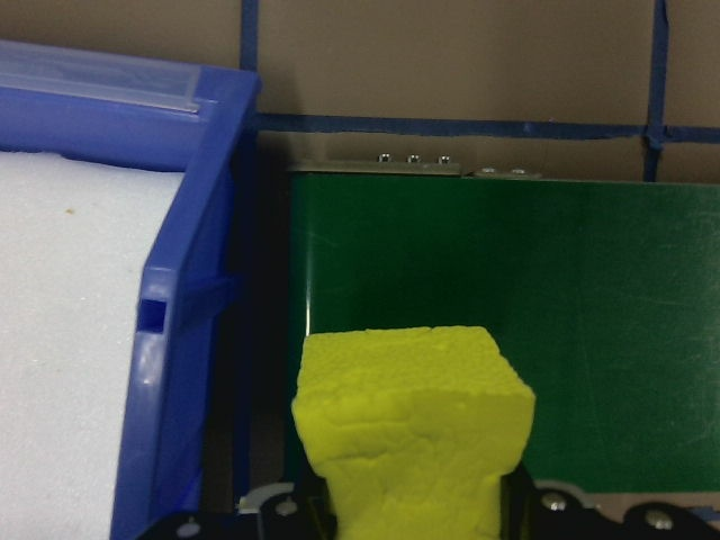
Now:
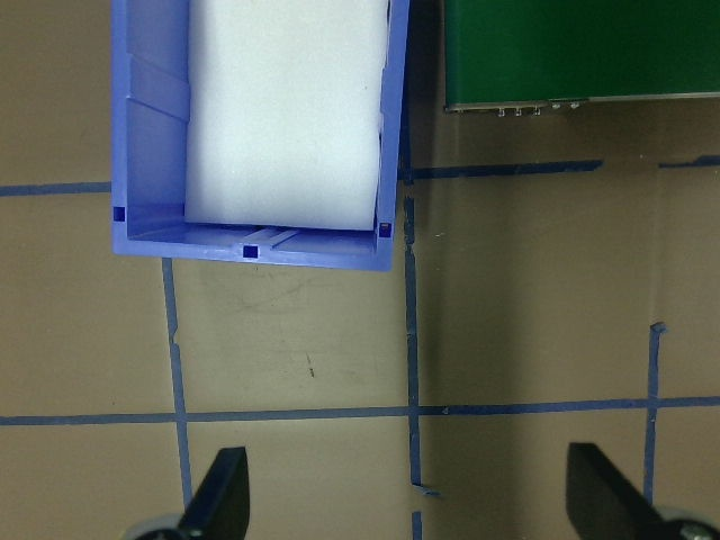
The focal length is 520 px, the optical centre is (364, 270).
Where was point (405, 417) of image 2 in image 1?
out of view
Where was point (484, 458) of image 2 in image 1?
out of view
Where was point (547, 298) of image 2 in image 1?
out of view
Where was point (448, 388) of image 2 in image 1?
out of view
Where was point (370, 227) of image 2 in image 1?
out of view
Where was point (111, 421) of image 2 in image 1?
out of view
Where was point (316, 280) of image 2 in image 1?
out of view
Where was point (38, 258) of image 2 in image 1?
out of view
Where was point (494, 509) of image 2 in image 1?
out of view
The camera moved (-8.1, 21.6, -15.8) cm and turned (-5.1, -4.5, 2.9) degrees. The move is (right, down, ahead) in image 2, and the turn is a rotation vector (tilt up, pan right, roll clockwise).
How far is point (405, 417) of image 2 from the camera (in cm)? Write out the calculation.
In image 1: out of view, so can't triangulate
Depth by eye ≈ 53.5 cm
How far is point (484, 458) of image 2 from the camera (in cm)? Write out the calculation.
In image 1: out of view, so can't triangulate
Depth by eye ≈ 53.9 cm
